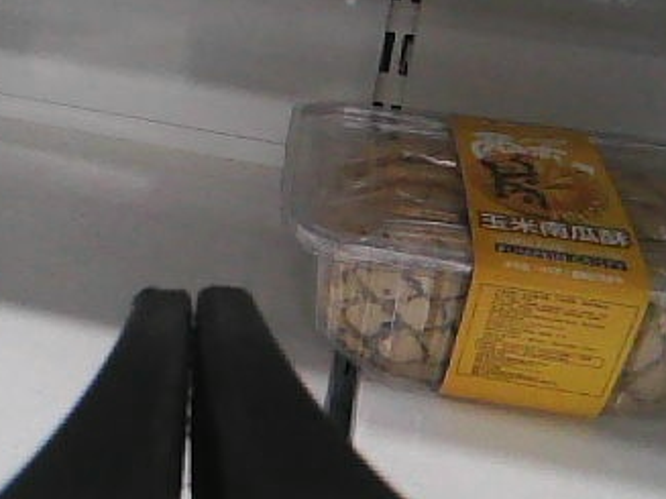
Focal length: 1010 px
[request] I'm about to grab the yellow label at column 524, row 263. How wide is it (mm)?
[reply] 75 millimetres
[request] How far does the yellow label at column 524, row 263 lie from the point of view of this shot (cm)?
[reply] 43.7 centimetres
